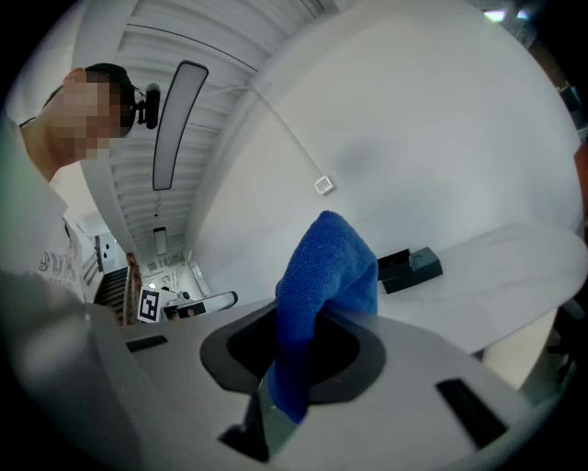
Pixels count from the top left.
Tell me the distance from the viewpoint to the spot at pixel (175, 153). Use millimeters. 852 millimeters
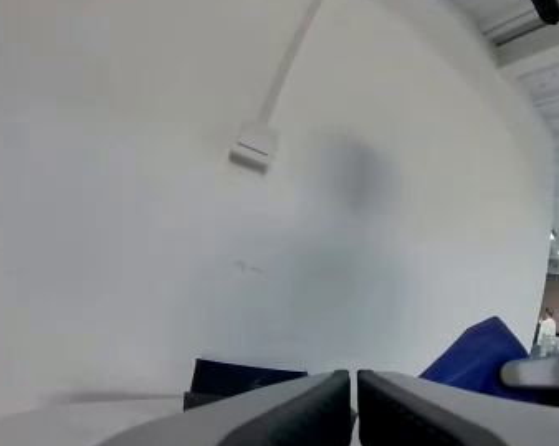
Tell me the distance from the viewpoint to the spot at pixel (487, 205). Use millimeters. 834 millimeters
